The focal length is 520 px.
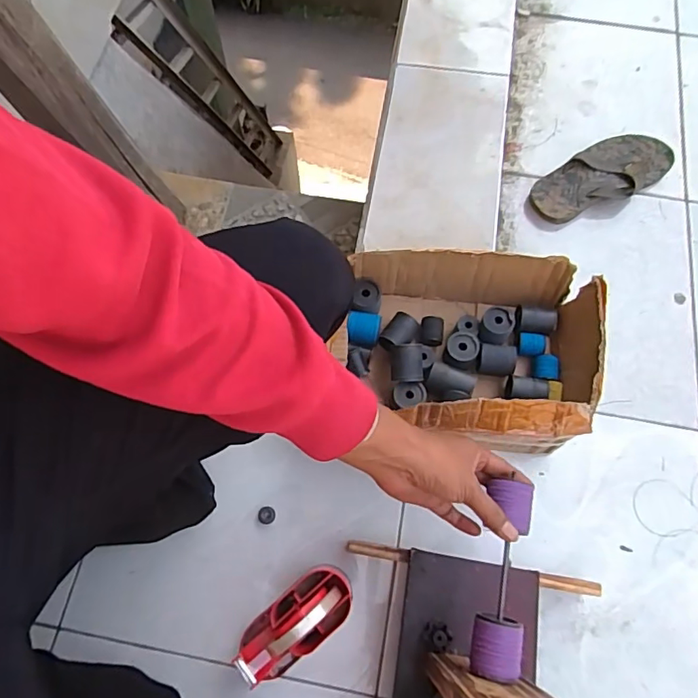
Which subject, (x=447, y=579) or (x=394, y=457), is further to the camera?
(x=447, y=579)

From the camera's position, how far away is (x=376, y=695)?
24.35 inches

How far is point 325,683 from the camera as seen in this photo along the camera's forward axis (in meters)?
0.62

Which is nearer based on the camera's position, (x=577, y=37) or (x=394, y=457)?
(x=394, y=457)

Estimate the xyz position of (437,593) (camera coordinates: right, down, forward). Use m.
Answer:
(0.102, 0.283, 0.598)

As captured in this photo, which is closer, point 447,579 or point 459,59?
point 447,579

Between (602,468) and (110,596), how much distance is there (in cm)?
66.8

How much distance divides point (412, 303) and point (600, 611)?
0.48m

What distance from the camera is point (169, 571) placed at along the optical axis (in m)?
0.67

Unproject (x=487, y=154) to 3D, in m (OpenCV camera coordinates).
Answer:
(0.224, -0.315, 0.835)

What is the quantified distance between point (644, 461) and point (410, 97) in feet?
2.25

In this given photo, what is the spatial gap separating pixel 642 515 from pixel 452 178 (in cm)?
56.1

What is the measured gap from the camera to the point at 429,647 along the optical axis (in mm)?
562

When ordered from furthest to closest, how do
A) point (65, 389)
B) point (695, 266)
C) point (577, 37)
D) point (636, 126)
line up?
point (577, 37)
point (636, 126)
point (695, 266)
point (65, 389)

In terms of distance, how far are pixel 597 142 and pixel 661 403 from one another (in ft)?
1.52

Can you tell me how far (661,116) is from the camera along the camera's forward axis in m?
0.93

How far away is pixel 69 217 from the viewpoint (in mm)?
267

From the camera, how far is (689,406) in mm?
744

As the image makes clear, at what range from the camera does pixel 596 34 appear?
1.02 metres

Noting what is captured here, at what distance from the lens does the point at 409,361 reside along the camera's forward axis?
68.6cm

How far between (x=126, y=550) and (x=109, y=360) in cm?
43.3

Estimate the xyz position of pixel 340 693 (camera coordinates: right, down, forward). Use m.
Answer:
(-0.010, 0.414, 0.621)

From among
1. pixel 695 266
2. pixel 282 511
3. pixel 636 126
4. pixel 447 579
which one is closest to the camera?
pixel 447 579
